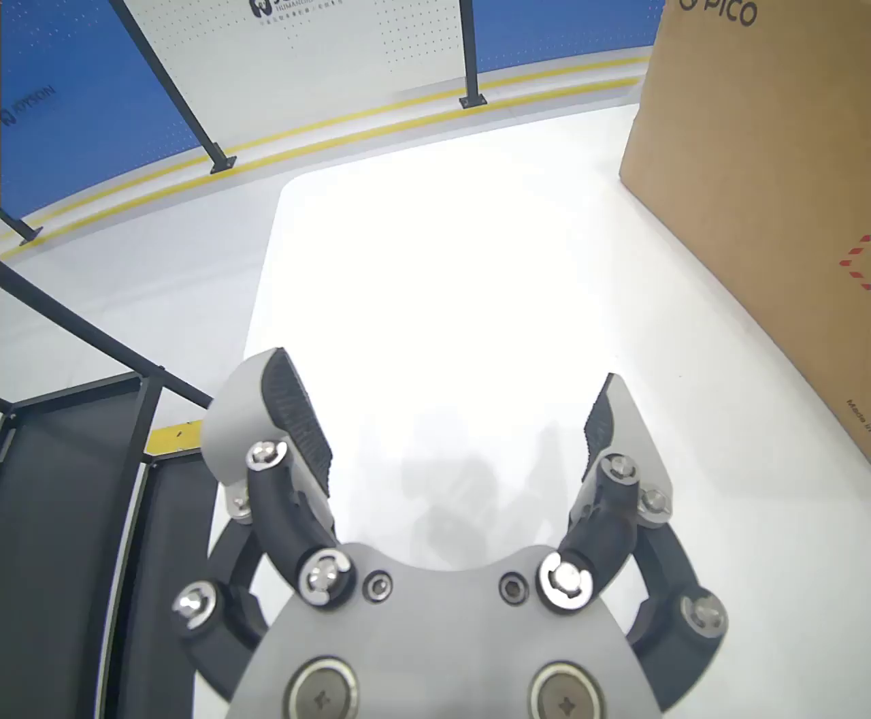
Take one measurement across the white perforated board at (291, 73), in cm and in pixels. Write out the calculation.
True size ≈ 150.2 cm
Edges: (169, 73), (463, 73)
Apparent size = 463 - 169 = 294 px
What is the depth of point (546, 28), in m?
1.502
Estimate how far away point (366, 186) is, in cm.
35.2
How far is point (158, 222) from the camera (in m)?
1.647
